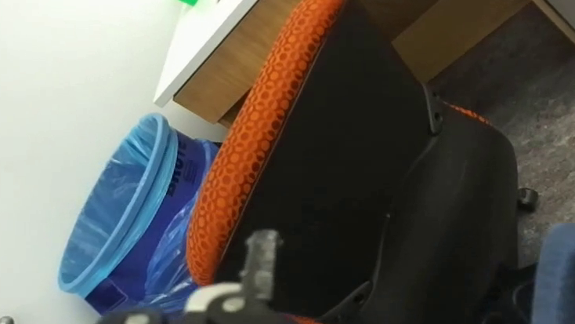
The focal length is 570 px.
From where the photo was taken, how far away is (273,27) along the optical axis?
53.51 inches

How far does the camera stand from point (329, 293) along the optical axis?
0.850 meters

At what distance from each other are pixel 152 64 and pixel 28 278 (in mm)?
699

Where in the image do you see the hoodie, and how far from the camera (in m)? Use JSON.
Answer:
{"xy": [555, 289], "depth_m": 0.153}

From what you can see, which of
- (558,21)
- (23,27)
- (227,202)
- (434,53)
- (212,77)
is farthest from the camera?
(434,53)

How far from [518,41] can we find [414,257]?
107.9cm

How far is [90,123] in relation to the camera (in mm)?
1673

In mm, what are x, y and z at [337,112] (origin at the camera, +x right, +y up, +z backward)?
(66, 65, -765)

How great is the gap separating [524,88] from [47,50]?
1320 millimetres

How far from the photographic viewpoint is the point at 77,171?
1.646 m

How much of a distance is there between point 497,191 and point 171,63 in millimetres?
978

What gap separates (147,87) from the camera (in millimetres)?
1752

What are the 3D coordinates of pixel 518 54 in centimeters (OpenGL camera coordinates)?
(66.4, 30.9, -164.6)

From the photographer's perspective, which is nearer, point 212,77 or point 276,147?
point 276,147

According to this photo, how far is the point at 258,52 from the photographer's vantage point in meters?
1.410

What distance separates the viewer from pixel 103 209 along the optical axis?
1.656m

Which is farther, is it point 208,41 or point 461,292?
point 208,41

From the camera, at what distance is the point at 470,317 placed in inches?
36.44

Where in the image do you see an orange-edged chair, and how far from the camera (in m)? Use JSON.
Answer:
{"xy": [262, 132], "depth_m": 0.710}
